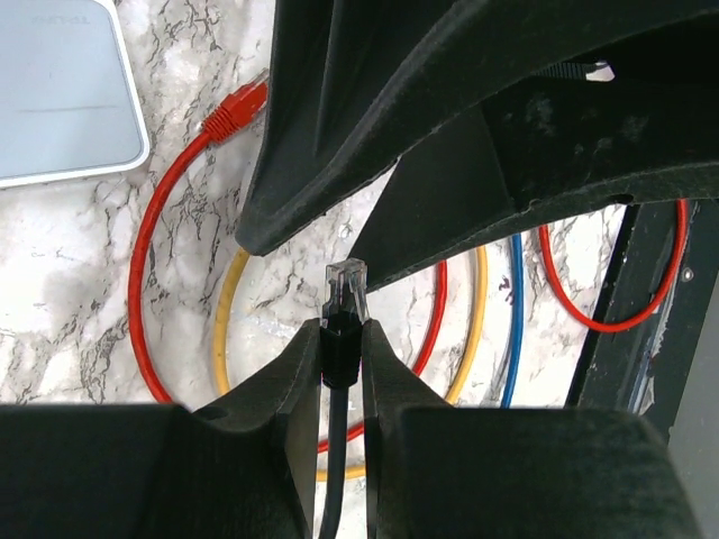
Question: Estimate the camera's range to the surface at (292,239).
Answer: Its depth is about 23.5 centimeters.

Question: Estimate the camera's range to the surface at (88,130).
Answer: Its depth is about 17.4 centimeters.

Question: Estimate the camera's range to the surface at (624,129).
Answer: Its depth is about 9.4 centimeters.

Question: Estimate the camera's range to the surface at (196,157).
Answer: Its depth is about 21.1 centimeters.

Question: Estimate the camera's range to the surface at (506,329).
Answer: Its depth is about 30.2 centimeters.

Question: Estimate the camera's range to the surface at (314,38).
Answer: Its depth is about 10.6 centimeters.

